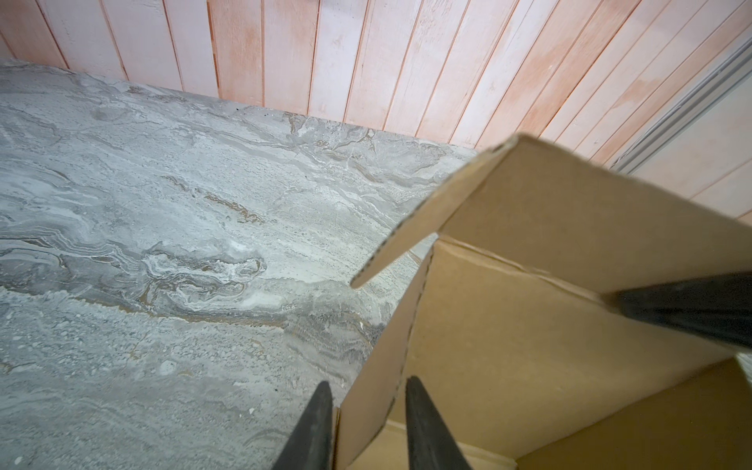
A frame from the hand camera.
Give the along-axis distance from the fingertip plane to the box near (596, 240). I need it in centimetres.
1.0

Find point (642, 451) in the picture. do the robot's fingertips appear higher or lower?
higher

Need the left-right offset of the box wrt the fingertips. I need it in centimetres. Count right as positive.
+7.0

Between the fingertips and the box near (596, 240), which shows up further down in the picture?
the fingertips

